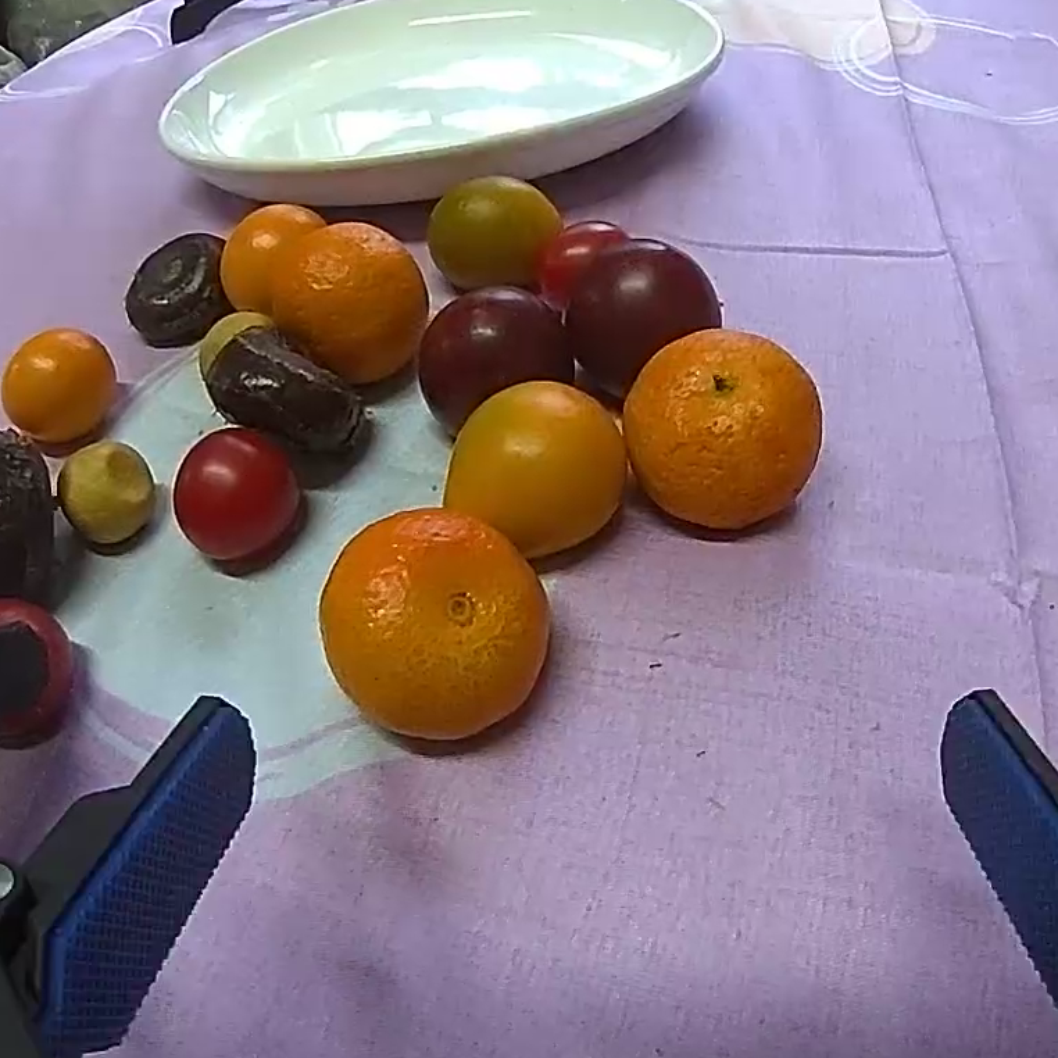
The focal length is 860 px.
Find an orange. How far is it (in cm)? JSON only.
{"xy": [431, 608], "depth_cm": 14.6}
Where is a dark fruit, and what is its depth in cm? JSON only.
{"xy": [493, 339], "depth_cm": 19.9}
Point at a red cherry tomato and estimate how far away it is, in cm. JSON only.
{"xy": [238, 496], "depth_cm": 18.0}
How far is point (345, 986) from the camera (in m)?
0.122
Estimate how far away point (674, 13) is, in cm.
37.9
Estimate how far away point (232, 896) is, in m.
0.133
